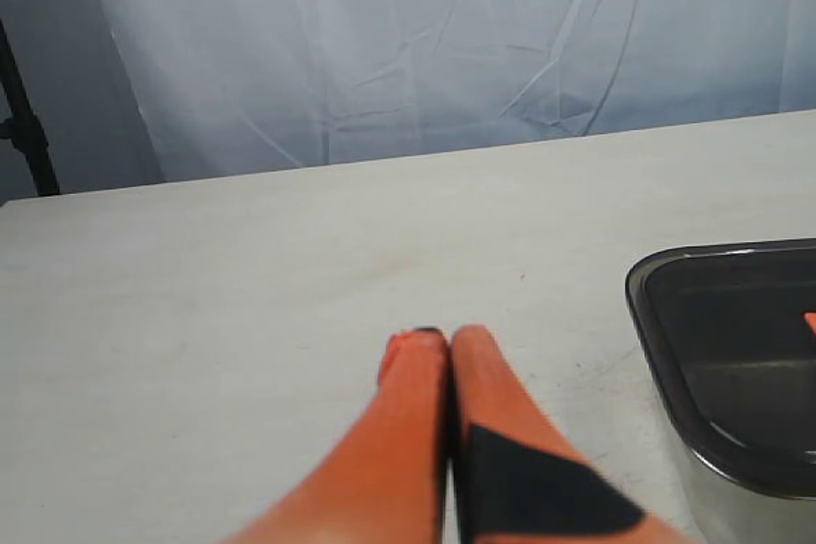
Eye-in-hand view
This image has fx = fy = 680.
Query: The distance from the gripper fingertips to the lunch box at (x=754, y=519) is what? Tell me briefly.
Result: About 207 mm.
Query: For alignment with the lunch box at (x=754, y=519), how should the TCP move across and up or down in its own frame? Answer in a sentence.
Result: It's 118 mm right and 135 mm down in the gripper's frame.
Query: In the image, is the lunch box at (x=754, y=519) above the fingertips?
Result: No.
